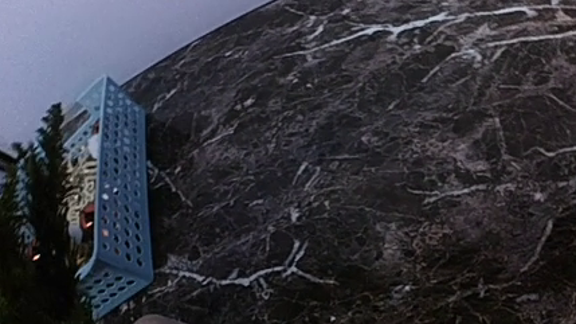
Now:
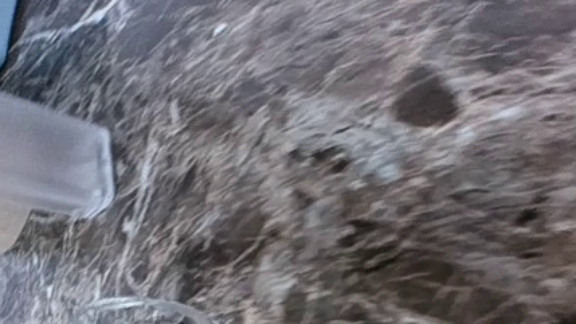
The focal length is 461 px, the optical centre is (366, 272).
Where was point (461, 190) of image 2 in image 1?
out of view
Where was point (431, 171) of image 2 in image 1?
out of view
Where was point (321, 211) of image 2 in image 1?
out of view
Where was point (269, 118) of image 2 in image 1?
out of view
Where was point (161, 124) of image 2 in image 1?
out of view
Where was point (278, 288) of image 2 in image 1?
out of view
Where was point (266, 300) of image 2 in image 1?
out of view
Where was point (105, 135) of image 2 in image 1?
out of view
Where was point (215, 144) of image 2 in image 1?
out of view
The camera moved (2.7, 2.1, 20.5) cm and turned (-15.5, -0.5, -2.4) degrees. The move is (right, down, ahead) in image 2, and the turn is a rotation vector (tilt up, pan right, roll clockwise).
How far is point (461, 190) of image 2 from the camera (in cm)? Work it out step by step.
Same point in image 1: out of view, so can't triangulate
Estimated depth ~ 9.7 cm
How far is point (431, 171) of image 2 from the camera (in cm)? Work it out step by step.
Same point in image 1: out of view, so can't triangulate
Estimated depth ~ 10.0 cm
